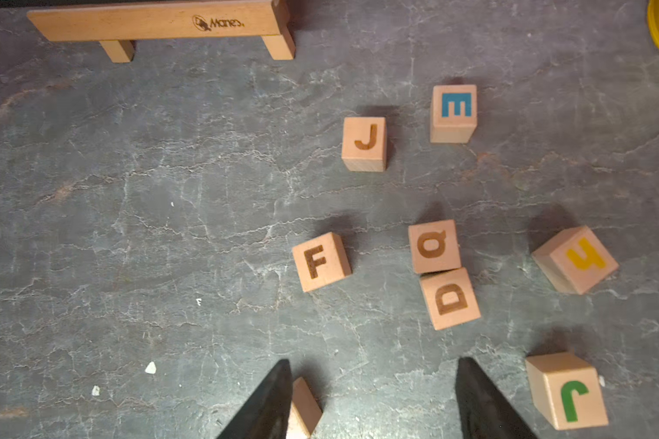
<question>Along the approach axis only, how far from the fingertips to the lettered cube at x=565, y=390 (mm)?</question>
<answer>Approx. 47 millimeters.</answer>
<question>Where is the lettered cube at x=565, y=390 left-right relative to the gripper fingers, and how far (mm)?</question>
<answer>Just about 111 millimeters to the right.</answer>
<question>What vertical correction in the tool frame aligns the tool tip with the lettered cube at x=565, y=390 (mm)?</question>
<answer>Moving 74 millimeters down aligns it.</answer>
